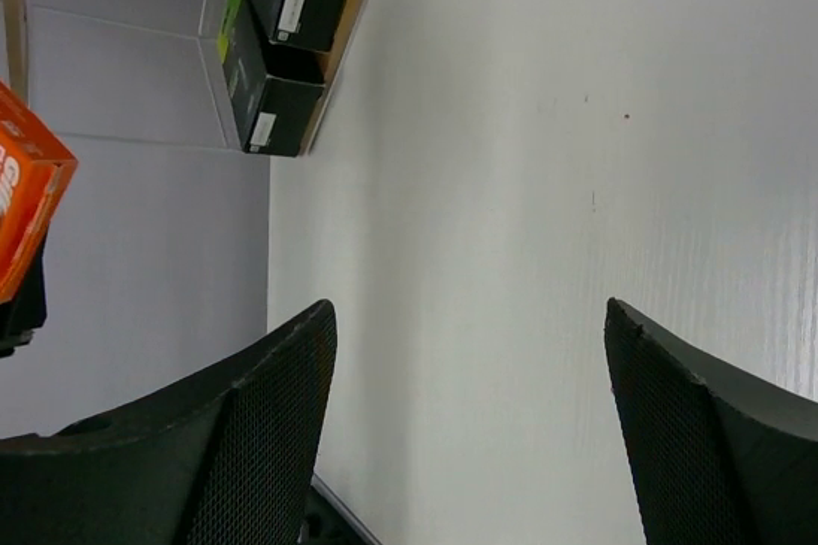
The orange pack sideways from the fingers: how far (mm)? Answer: left: 220 mm
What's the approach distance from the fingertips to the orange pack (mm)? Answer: 138 mm
